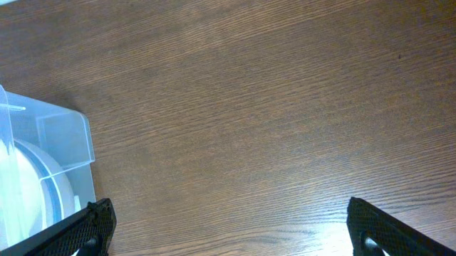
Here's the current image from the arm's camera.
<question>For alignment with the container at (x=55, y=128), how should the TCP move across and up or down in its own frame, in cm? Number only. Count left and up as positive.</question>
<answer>(24.4, -6.6)</answer>
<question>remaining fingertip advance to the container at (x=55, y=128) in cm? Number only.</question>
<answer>22.3</answer>
